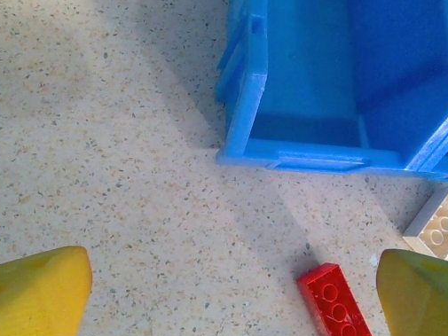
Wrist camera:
Prompt: From the fingertips, how far forward (along the gripper axis) is the white brick located at (440, 222) (cm)? No need to be exact. Say it as you would aloud.
Response: Seventeen centimetres.

Prompt: How far must the jaws travel forward to reach the level of the red brick located at (335, 308) (cm)? No need to be exact. Say it as you would aloud.
Response: Eleven centimetres.

Prompt: Say the move that gets the fingers lined up with the red brick located at (335, 308). I need it in cm. No need to be exact. Say it as you would aloud.
Response: Right: eight centimetres / down: sixteen centimetres.

Prompt: Does the end effector have to travel left to line up with the white brick located at (440, 222)? Reply YES or NO.
Response: NO.

